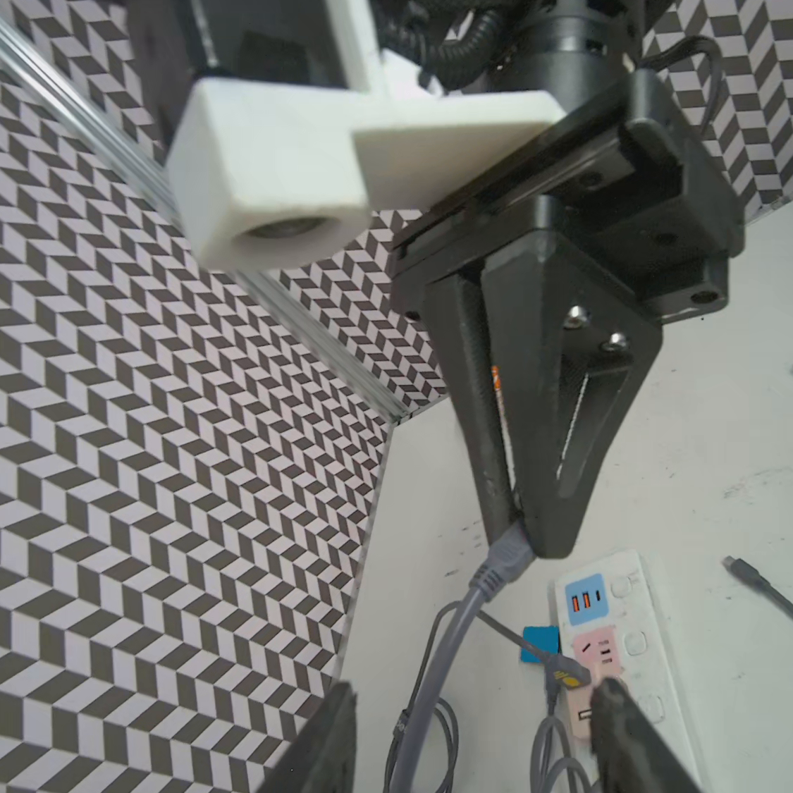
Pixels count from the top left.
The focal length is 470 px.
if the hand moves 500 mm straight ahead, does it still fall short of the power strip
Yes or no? no
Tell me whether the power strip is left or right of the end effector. right
